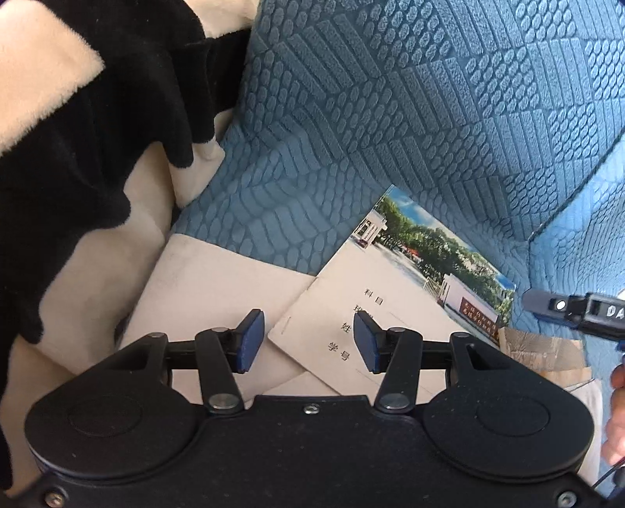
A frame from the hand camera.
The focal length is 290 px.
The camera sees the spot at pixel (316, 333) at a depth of 17.9 centimeters.
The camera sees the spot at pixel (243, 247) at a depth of 19.8 centimeters.
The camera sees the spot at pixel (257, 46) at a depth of 18.8 centimeters.
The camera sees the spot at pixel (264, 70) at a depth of 20.2 centimeters.
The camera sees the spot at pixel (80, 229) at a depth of 10.4 centimeters.
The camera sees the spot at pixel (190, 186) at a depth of 19.4 centimeters.
